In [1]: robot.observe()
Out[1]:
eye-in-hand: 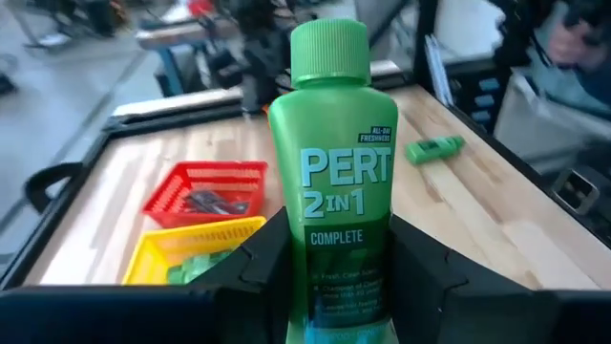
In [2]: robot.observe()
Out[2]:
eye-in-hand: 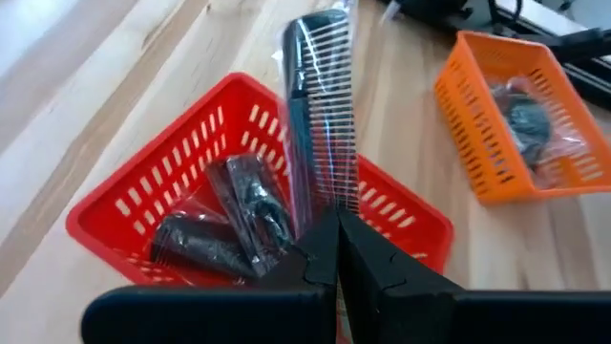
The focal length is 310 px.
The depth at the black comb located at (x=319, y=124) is 11 centimetres.
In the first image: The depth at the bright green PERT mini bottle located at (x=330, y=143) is 8 centimetres.
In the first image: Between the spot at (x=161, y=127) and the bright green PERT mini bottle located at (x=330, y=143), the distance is 88 centimetres.
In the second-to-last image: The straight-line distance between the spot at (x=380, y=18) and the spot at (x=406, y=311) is 85 centimetres.
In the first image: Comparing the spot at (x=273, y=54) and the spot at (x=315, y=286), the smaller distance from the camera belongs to the spot at (x=315, y=286).
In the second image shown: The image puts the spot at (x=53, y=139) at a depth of 23 centimetres.
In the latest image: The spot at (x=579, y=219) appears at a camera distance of 36 centimetres.
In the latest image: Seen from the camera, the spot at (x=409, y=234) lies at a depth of 21 centimetres.
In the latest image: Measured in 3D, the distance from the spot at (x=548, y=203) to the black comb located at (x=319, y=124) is 38 centimetres.
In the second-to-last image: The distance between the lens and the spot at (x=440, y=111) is 74 centimetres.
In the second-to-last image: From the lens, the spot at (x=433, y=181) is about 54 centimetres away.
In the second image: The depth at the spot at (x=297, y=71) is 11 centimetres.
